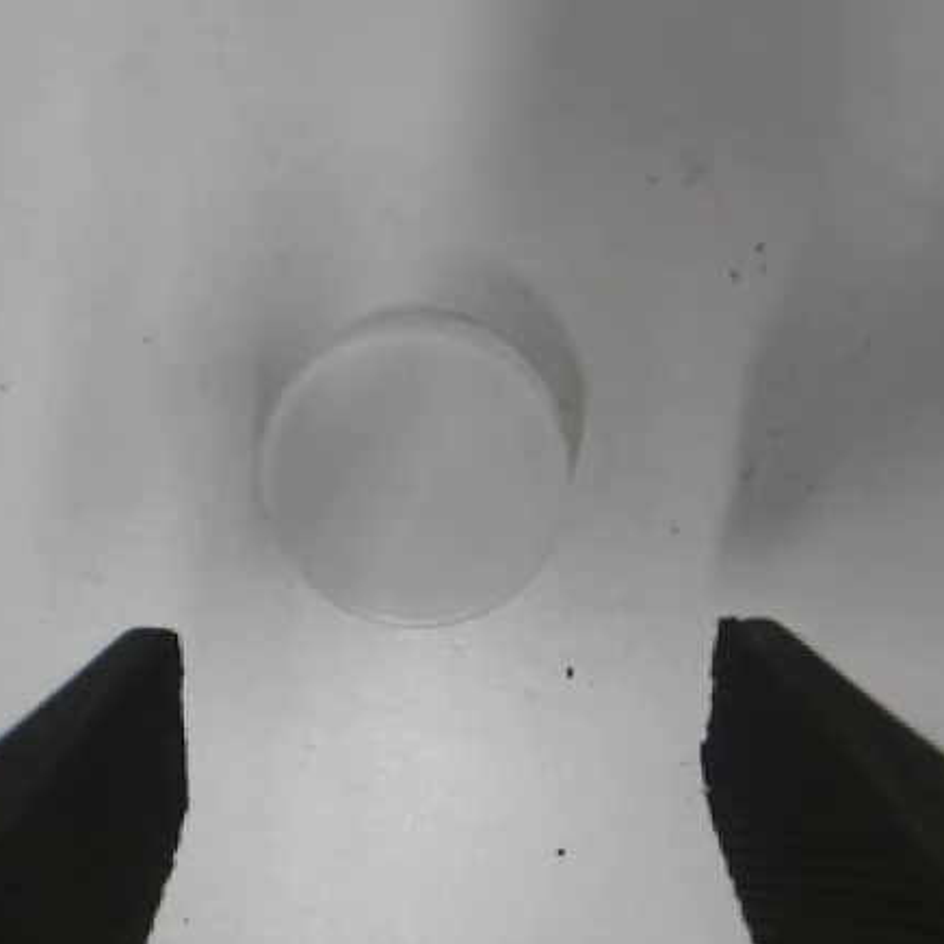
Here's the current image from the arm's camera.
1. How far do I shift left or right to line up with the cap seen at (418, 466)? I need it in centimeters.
For the cap seen at (418, 466): 0.3 cm left.
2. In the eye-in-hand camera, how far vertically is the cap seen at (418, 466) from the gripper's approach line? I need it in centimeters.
Should be 1.7 cm up.
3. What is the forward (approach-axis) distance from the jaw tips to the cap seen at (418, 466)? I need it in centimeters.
The cap seen at (418, 466): 2.8 cm.
